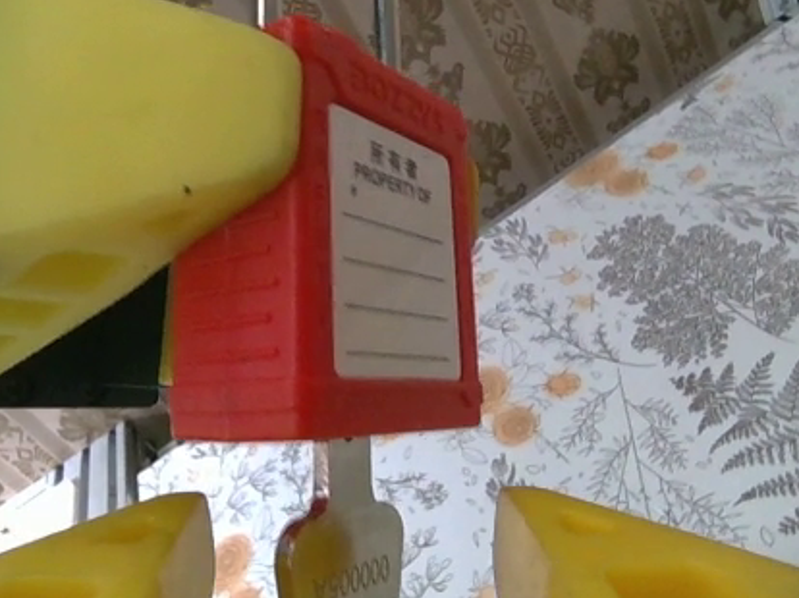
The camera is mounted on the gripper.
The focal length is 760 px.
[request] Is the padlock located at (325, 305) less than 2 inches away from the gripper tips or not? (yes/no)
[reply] yes
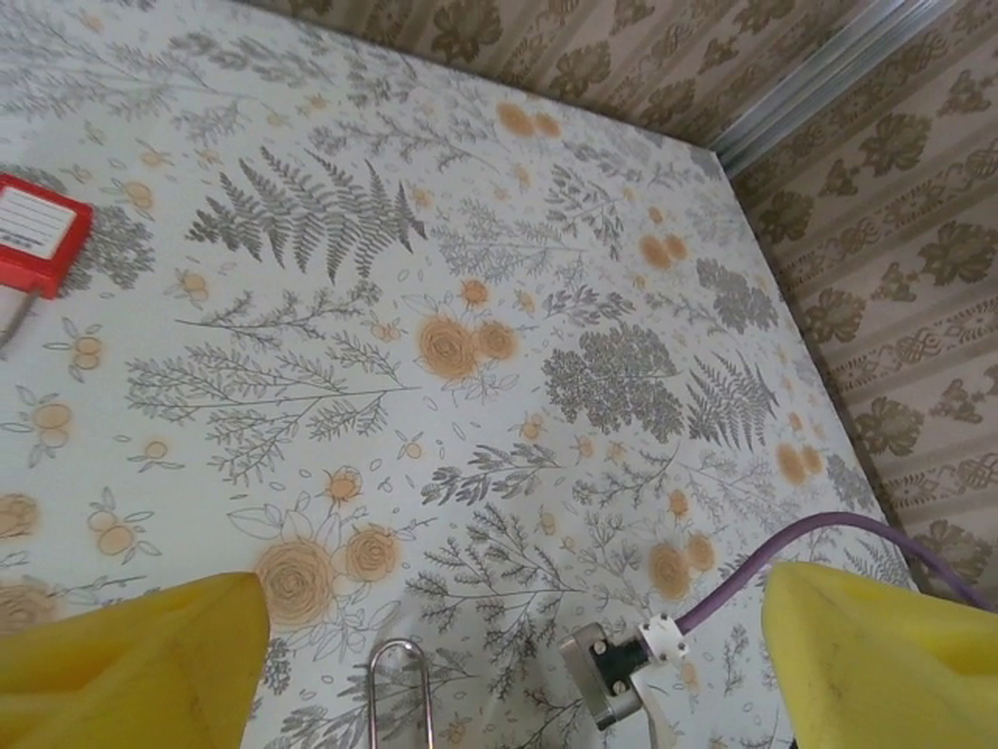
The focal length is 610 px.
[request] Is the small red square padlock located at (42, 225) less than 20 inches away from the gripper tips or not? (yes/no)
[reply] yes
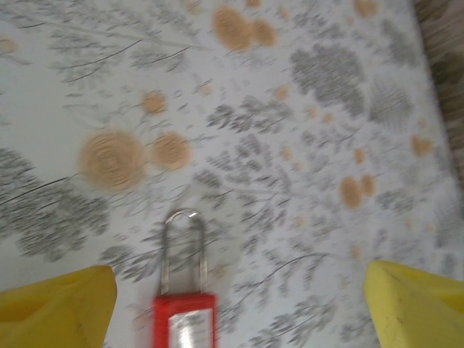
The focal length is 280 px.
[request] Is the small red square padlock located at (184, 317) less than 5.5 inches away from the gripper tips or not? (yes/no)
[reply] yes
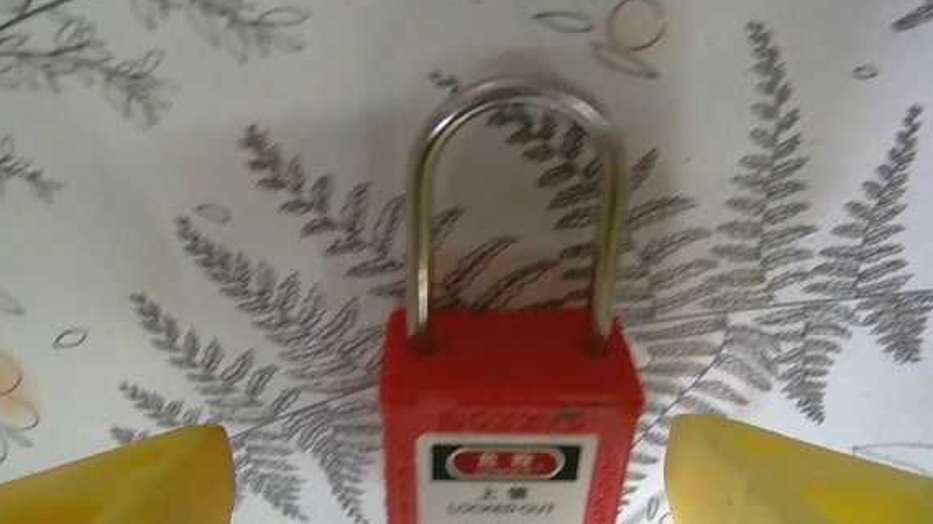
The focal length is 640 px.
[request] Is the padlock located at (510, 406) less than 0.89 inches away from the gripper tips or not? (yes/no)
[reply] yes
